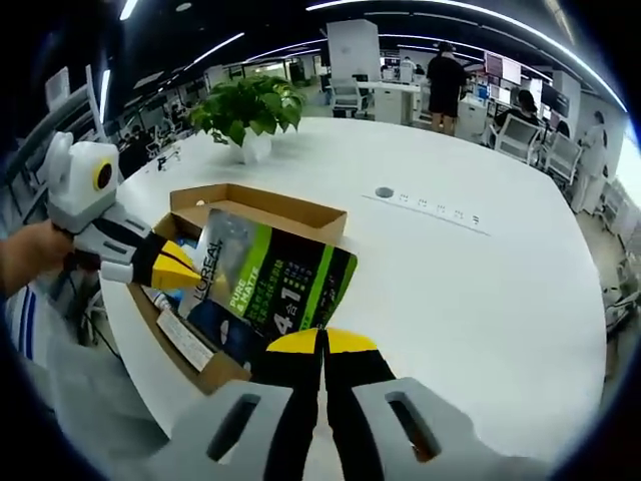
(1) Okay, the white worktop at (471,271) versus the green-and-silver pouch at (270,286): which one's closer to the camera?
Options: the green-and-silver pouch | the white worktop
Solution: the green-and-silver pouch
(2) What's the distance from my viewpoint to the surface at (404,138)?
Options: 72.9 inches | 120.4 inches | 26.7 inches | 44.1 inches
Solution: 26.7 inches
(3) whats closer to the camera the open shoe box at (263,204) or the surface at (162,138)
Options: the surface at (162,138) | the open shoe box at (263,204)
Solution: the open shoe box at (263,204)
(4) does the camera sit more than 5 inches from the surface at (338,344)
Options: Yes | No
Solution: No
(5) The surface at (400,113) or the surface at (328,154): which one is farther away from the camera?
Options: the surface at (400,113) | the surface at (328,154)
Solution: the surface at (400,113)
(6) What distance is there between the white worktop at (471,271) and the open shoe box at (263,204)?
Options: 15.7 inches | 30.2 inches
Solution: 15.7 inches
